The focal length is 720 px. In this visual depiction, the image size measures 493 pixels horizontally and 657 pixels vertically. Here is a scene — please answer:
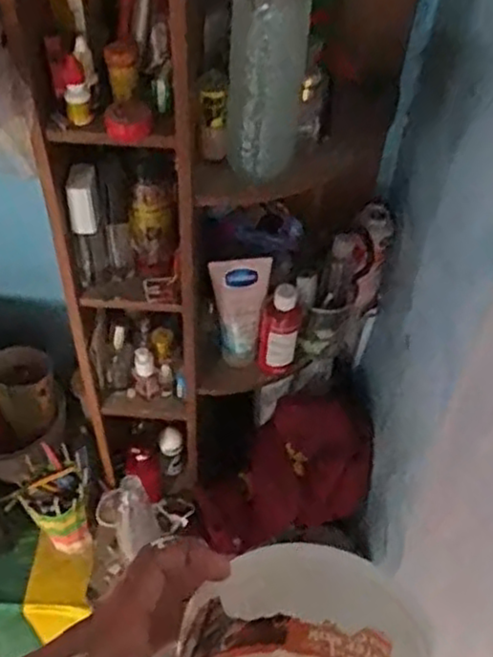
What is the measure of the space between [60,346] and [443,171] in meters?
0.668

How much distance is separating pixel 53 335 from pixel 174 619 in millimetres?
841

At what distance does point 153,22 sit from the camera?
0.666 metres

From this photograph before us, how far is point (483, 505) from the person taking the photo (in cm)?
60.0

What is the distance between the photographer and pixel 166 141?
66.0cm

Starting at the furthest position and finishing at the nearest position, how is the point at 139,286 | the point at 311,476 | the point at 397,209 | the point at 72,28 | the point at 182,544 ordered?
the point at 311,476
the point at 397,209
the point at 139,286
the point at 72,28
the point at 182,544

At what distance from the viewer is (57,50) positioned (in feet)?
2.071

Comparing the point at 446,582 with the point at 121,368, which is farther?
the point at 121,368

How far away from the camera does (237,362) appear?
95.0cm

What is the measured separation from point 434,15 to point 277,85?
0.852 feet

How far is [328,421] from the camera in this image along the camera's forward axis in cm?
107.9

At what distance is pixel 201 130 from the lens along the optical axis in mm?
709

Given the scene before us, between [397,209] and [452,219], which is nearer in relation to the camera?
[452,219]

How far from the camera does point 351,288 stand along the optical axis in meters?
0.948

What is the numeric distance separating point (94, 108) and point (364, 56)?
0.315 m

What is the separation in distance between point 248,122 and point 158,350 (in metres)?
0.389

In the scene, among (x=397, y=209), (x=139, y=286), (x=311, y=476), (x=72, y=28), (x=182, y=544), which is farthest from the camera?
(x=311, y=476)

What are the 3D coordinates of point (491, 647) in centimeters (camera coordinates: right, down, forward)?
(18.8, 24.5, 55.7)

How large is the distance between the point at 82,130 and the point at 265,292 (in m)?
0.324

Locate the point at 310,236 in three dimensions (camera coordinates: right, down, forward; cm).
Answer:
(8.3, -12.1, 96.6)

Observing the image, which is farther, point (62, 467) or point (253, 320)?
point (62, 467)

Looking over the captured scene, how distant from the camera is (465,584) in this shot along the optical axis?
62.1 centimetres

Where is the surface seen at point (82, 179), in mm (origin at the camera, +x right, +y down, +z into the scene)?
(-165, -150, 723)
